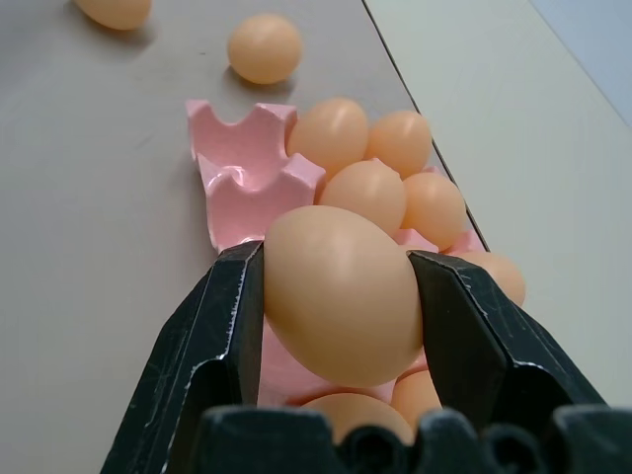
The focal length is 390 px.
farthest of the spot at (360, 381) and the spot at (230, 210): The spot at (230, 210)
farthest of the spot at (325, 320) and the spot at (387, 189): The spot at (387, 189)
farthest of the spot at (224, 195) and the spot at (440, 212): The spot at (440, 212)
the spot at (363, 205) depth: 173 mm
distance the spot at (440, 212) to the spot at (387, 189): 33 mm
